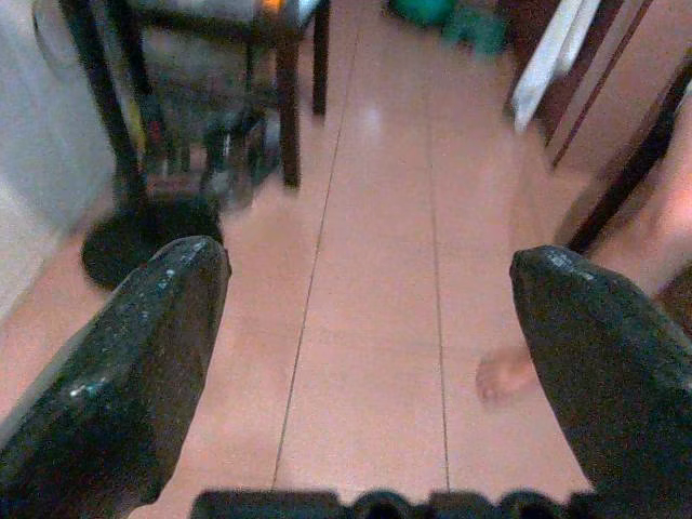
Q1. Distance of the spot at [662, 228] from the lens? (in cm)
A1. 59.6 cm

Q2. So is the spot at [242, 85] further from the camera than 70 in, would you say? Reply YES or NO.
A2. NO

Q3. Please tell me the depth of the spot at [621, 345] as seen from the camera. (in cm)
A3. 6.6 cm

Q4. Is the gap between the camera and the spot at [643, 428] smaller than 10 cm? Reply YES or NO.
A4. YES

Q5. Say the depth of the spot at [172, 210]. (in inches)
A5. 39.4 in

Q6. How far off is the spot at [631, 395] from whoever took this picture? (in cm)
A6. 6.5 cm

